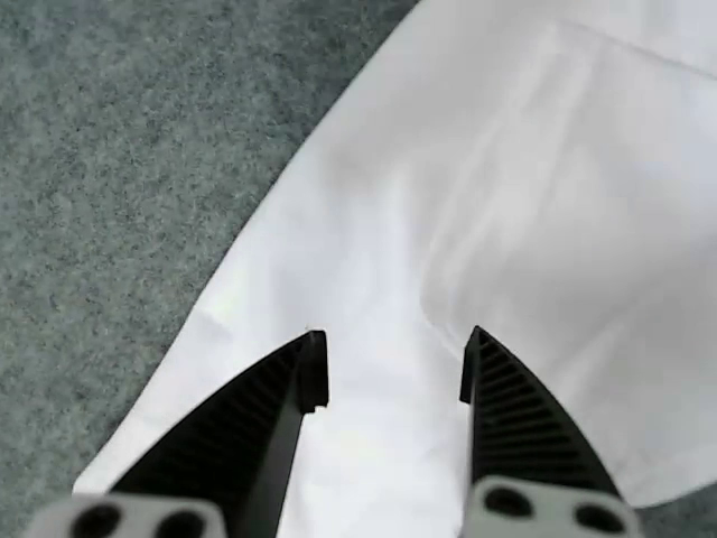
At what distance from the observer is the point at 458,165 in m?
0.18

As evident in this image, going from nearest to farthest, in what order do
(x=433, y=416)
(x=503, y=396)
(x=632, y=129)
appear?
(x=503, y=396)
(x=632, y=129)
(x=433, y=416)

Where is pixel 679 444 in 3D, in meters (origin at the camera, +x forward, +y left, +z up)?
(0.193, -0.127, -0.068)

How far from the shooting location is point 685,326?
0.604 feet

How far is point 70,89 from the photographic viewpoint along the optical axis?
202mm

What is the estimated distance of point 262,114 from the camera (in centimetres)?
19.2

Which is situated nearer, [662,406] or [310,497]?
[662,406]

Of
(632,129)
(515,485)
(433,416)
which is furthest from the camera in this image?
(433,416)

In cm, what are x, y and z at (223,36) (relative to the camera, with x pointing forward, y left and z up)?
(19.0, 4.5, 8.4)

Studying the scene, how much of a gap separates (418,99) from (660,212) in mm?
93

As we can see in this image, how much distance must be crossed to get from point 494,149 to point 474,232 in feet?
0.10

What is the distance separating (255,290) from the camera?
20.5 cm

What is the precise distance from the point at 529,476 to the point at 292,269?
0.433ft

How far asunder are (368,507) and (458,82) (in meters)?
0.17

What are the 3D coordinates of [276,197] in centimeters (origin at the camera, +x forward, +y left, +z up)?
(19.6, 2.6, 2.6)

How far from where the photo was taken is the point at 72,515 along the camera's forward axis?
0.236ft

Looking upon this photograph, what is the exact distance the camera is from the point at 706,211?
0.575 feet

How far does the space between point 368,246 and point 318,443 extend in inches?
3.43

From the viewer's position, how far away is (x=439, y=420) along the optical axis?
20.5 centimetres

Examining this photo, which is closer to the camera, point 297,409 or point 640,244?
point 297,409

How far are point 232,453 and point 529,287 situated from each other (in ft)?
0.44

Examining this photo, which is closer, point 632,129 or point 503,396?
point 503,396

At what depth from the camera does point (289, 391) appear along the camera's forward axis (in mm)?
111
